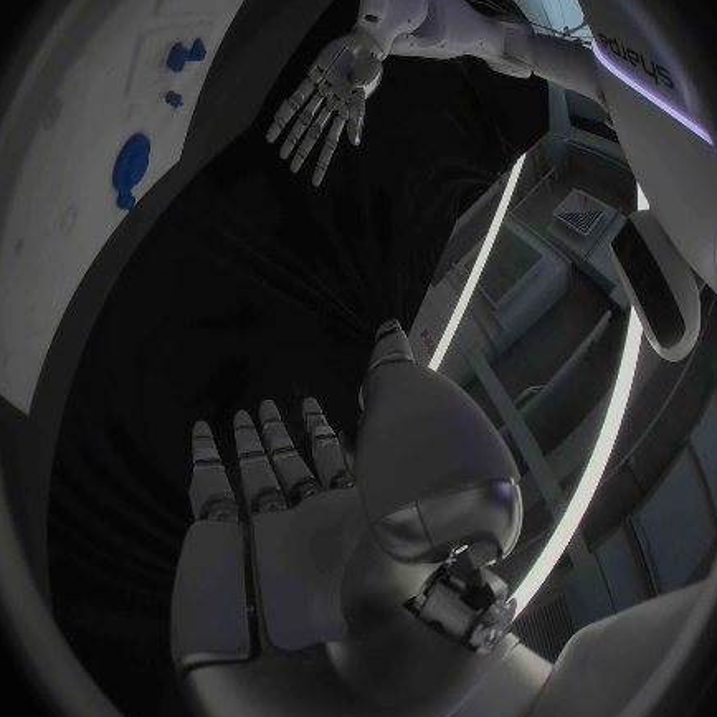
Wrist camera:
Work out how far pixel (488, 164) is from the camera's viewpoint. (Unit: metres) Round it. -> roughly 0.99 m
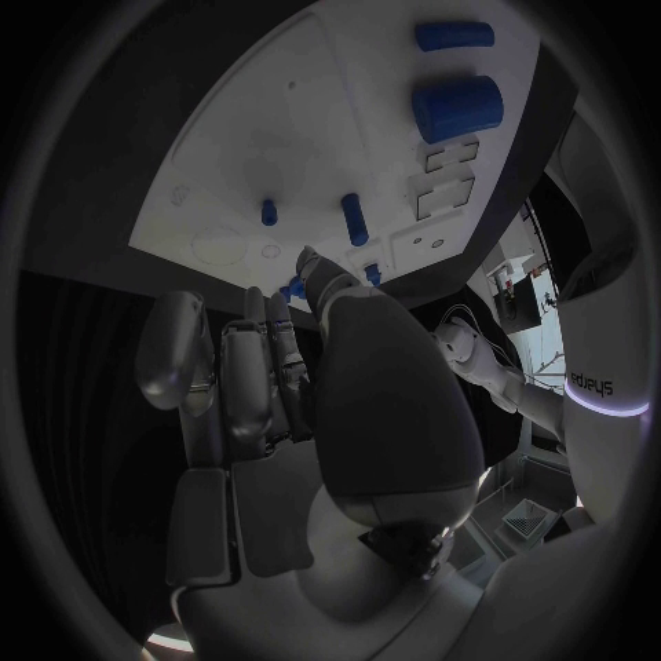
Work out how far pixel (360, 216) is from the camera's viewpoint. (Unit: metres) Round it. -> roughly 0.14 m
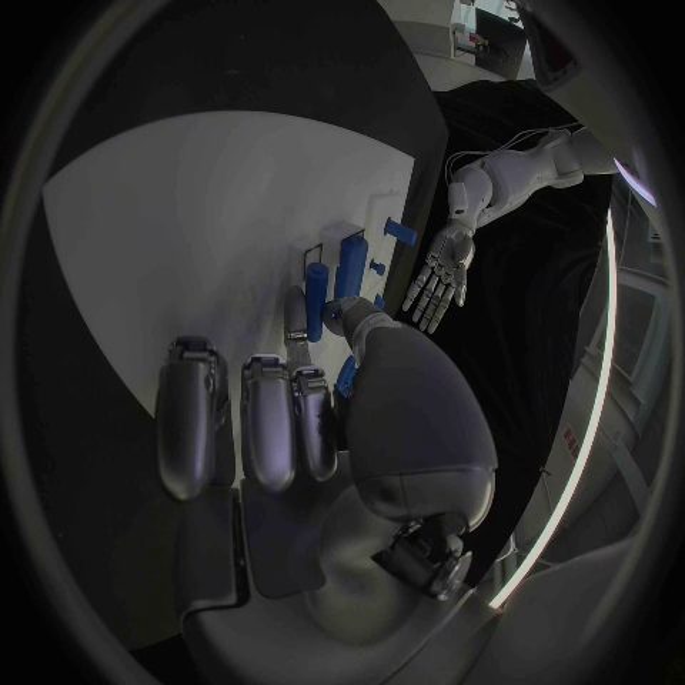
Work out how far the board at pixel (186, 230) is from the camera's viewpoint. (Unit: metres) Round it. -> roughly 0.06 m
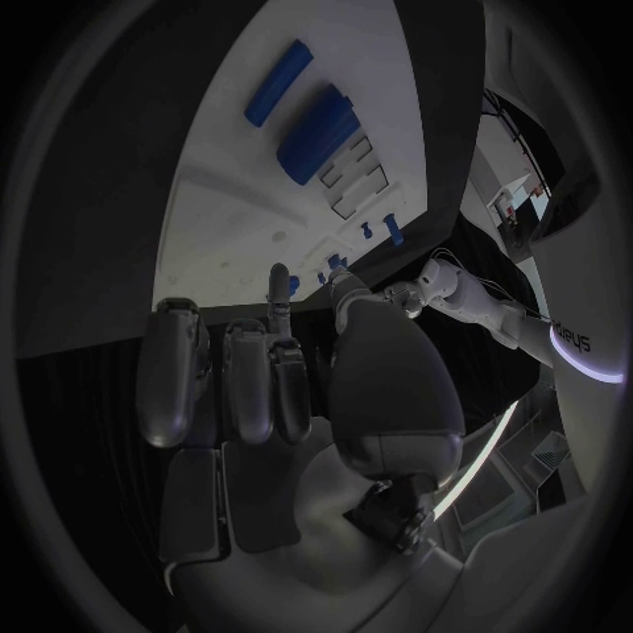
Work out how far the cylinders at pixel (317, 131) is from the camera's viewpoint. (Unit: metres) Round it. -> roughly 0.10 m
